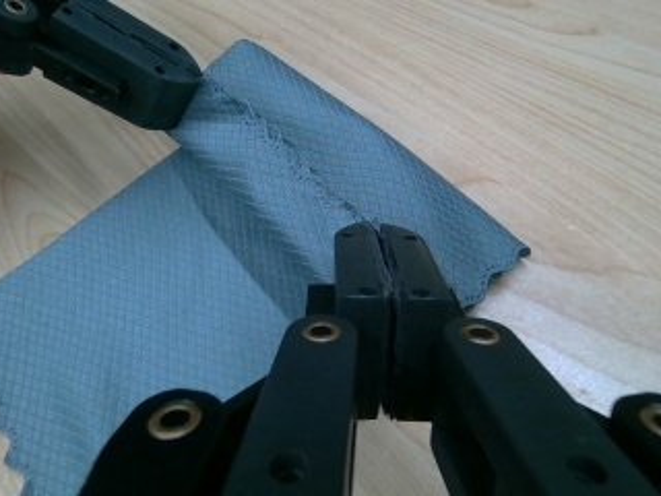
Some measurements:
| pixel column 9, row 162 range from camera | 0.197 m |
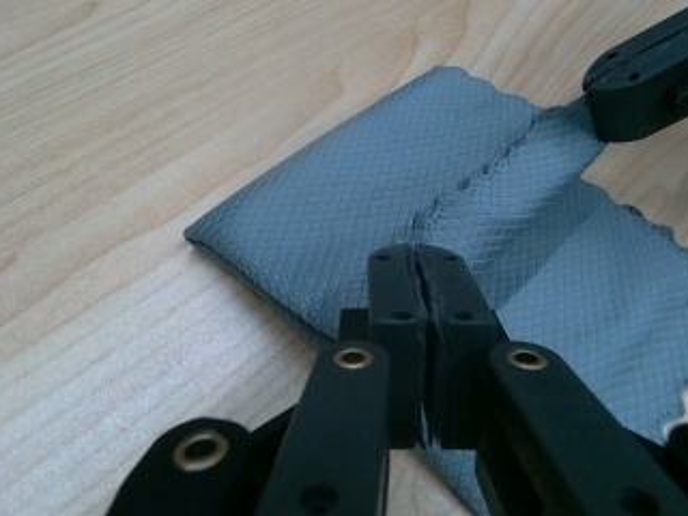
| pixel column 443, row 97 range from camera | 0.179 m |
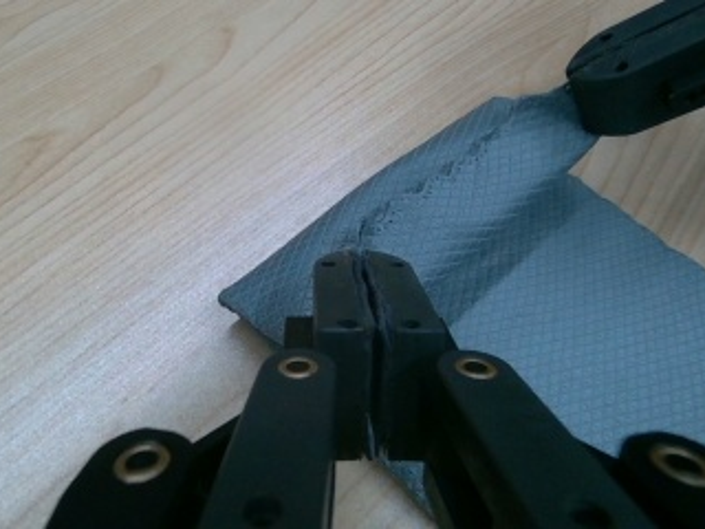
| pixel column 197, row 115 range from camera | 0.166 m |
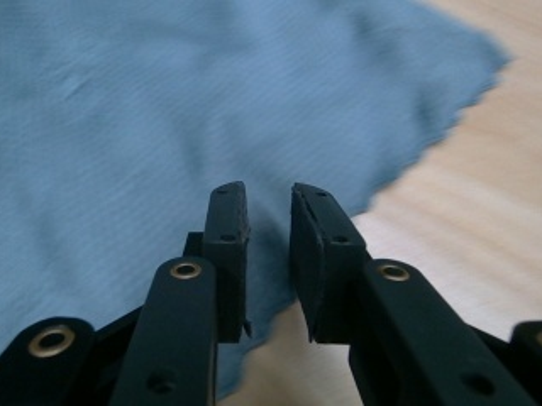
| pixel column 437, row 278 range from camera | 0.117 m |
